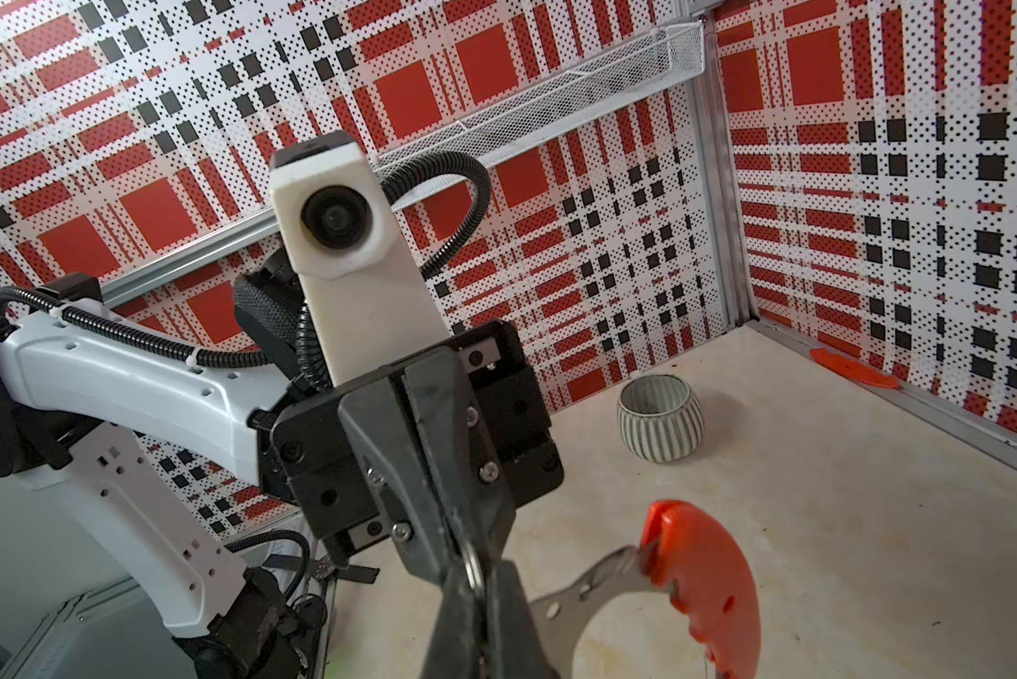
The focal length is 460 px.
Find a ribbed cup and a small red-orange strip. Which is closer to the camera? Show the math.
Ribbed cup: pixel (660, 418), depth ≈ 53.5 cm
Small red-orange strip: pixel (855, 367), depth ≈ 60.5 cm
Depths: 53.5 < 60.5
Answer: ribbed cup
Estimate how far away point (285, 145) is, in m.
0.613
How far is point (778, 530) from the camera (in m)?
0.454
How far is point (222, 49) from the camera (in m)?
0.565
